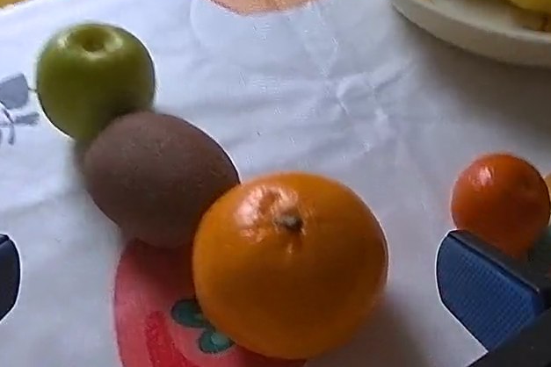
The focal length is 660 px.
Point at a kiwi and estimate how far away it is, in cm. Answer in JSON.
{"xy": [153, 173], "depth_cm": 23.4}
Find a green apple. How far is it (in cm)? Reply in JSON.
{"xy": [95, 74], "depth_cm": 26.3}
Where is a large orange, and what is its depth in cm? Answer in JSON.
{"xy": [290, 248], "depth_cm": 18.3}
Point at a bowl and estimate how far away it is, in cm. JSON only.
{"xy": [460, 26], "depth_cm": 26.8}
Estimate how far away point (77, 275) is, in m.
0.241
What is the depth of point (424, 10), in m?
0.279
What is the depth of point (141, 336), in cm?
21.9
